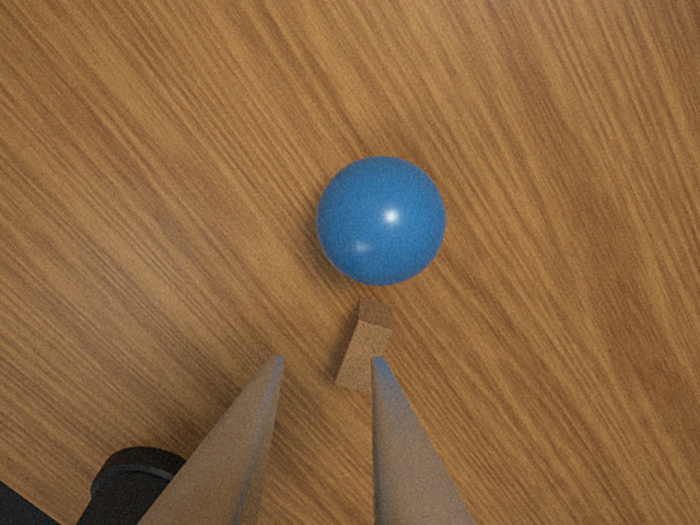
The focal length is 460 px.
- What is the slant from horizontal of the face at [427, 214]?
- Approximately 48°
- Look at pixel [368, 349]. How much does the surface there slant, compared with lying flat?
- Approximately 0°
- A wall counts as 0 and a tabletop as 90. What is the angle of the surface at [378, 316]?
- Approximately 0°
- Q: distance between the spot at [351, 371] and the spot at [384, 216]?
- Approximately 122mm
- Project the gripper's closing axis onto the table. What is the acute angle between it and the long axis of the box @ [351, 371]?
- Approximately 73°
